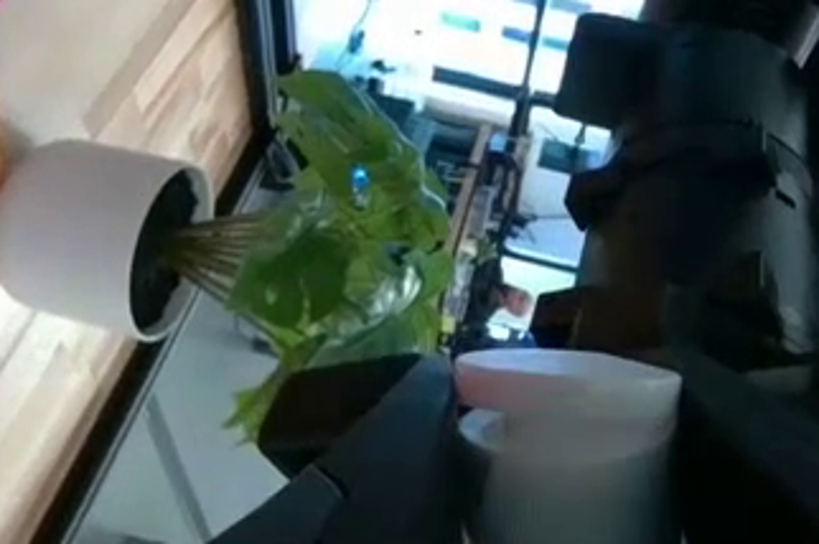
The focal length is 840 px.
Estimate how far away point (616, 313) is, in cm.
16.4
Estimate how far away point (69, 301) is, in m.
0.402
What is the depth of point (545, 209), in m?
4.277
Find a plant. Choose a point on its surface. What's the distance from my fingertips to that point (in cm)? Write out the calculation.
Where the fingertips would meet: pixel (579, 400), depth ≈ 10.9 cm
Plant: pixel (329, 240), depth ≈ 39.1 cm
Forward = object depth − fingertip depth = 39.1 − 10.9 = 28.2 cm
Right of the fingertips ≈ -9.0 cm
Down from the fingertips ≈ -2.7 cm
Total distance = √(forward² + right² + down²) = √(28.2² + (-9.0)² + (-2.7)²) = 29.7 cm
